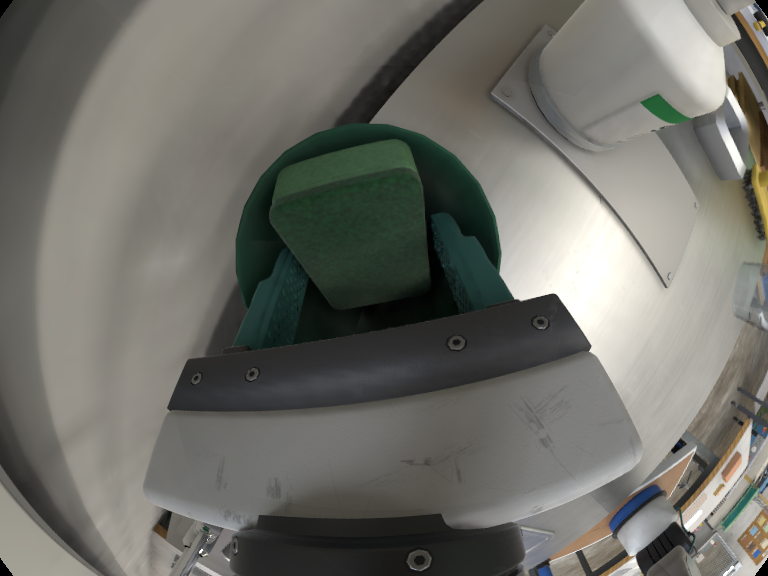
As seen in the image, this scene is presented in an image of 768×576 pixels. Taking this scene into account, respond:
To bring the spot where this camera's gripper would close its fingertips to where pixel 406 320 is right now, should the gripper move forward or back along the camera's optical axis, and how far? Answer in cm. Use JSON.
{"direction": "forward", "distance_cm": 2.3}

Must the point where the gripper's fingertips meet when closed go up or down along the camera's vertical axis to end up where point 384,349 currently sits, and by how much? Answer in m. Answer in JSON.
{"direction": "down", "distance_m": 0.037}

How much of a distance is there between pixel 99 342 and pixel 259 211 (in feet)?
0.442

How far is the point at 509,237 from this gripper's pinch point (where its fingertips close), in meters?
0.112

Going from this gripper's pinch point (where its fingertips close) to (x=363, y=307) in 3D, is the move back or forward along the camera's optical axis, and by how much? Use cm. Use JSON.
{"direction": "forward", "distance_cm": 4.6}

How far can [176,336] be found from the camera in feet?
0.687

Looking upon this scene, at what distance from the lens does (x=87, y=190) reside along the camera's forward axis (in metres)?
0.064

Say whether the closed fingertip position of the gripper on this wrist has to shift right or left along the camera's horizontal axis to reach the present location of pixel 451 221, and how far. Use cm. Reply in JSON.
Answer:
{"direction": "right", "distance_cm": 4.2}

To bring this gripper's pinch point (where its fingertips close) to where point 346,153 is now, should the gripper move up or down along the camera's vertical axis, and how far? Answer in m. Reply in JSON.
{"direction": "up", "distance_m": 0.036}

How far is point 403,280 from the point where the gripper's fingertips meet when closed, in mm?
30

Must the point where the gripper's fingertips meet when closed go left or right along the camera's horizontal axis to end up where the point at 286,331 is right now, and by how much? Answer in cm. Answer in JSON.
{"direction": "left", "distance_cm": 3.1}

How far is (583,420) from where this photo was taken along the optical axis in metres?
0.038

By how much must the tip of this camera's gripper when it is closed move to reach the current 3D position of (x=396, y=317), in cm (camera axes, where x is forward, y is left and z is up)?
(3.1, -1.7, -4.2)

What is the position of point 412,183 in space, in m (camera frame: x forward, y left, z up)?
(0.102, -0.011, 0.040)

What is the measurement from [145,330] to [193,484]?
7.08 inches

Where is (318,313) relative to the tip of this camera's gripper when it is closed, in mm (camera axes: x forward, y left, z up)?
(21, 31, -39)

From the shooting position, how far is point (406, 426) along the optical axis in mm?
47

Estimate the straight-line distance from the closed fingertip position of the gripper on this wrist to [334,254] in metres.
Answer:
0.023

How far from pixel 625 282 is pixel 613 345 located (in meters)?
0.061

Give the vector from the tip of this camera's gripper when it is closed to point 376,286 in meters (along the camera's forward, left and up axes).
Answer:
(0.013, -0.005, -0.022)
